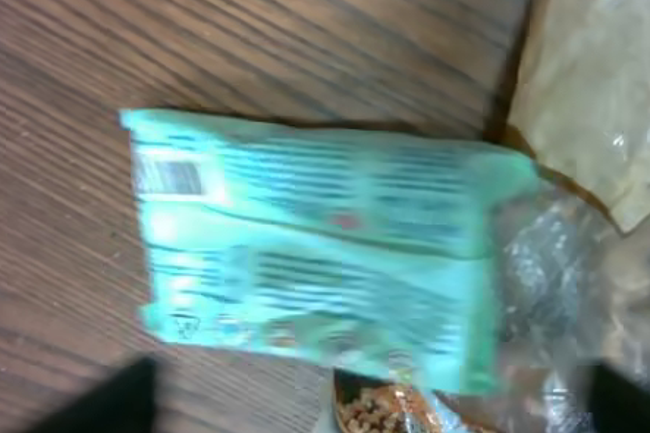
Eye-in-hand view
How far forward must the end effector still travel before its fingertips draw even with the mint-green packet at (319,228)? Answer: It's 46 millimeters.
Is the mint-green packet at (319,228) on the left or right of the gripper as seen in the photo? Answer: It's left for the mint-green packet at (319,228).
